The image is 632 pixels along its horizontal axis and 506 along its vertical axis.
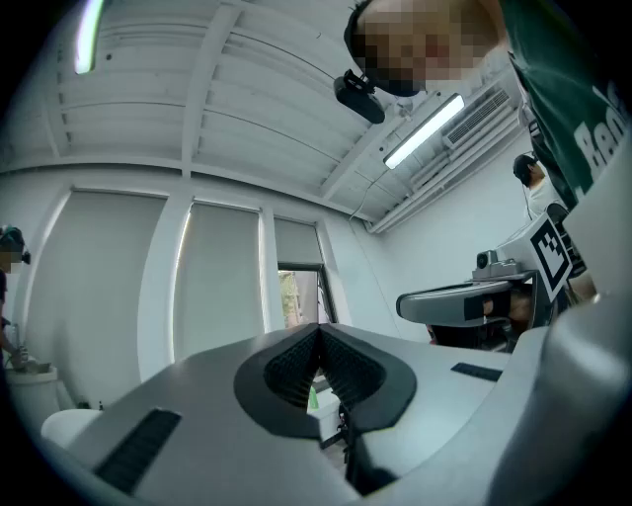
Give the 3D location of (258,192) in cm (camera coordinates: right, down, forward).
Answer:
(-66.9, -69.4, 156.8)

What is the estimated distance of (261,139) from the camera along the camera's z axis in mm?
1197

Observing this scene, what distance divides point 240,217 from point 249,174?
0.470m

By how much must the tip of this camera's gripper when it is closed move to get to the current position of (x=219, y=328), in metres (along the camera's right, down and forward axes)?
(-0.760, 0.530, 0.857)

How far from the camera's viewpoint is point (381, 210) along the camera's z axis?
8.944 feet

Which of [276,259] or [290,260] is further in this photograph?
[290,260]

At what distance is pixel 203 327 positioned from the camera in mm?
902

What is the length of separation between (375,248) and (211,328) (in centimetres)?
251.0

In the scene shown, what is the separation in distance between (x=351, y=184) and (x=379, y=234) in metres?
1.308

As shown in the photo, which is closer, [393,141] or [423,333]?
[393,141]

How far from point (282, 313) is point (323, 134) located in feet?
5.688

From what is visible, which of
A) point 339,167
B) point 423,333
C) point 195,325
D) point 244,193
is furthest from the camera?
point 423,333

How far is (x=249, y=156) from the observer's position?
1.317m

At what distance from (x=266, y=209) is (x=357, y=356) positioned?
5.413 feet

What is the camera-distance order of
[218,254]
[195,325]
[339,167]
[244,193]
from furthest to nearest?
[339,167]
[244,193]
[218,254]
[195,325]

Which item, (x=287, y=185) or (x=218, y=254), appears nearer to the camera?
(x=218, y=254)

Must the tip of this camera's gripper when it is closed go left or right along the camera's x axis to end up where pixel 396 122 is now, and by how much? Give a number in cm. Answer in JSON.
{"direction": "right", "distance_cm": 75.3}

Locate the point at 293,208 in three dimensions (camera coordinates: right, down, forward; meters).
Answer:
(-0.289, -0.560, 1.795)

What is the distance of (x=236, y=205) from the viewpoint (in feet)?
4.877

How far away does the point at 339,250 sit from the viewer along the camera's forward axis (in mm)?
1922

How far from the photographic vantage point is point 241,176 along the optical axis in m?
1.332

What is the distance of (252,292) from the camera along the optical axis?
1244 mm

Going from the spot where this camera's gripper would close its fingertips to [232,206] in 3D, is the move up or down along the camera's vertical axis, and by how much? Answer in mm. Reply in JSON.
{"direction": "up", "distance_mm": 567}

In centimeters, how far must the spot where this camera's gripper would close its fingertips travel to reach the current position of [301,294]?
180.6

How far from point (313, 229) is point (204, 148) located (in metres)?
1.619

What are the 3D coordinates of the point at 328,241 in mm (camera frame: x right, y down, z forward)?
(145, -150, 1924)

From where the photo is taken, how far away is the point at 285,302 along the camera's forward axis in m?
1.682
